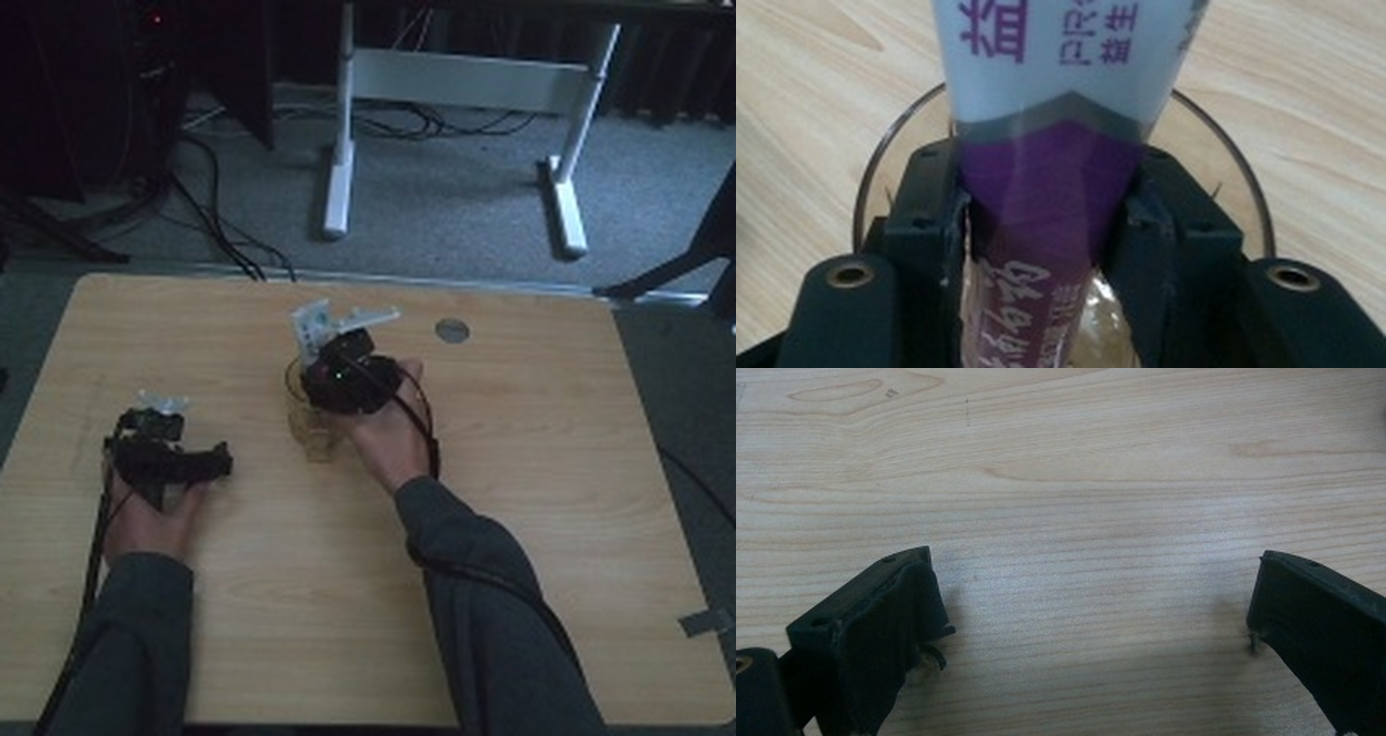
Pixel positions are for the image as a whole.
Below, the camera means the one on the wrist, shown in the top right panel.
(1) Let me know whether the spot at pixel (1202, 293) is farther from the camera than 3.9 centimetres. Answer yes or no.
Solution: Yes
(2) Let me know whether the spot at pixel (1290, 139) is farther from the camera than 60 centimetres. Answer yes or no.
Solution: No
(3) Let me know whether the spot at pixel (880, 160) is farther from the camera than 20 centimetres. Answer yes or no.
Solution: No
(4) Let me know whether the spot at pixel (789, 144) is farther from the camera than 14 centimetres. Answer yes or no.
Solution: Yes
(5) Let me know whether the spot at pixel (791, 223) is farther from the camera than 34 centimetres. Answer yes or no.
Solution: No
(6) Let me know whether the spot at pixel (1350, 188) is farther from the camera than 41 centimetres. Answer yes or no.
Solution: No
